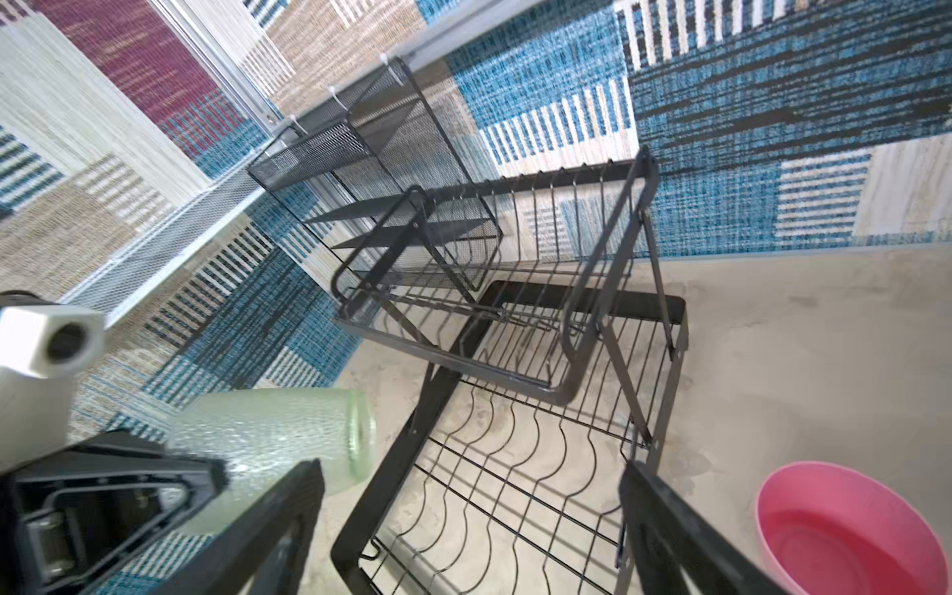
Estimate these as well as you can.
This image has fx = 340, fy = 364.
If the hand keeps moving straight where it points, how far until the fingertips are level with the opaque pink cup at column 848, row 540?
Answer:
Approx. 0.084 metres.
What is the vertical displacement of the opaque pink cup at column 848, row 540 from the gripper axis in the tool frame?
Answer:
Down: 0.185 metres.
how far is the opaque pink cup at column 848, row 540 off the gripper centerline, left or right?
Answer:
Right: 0.290 metres.
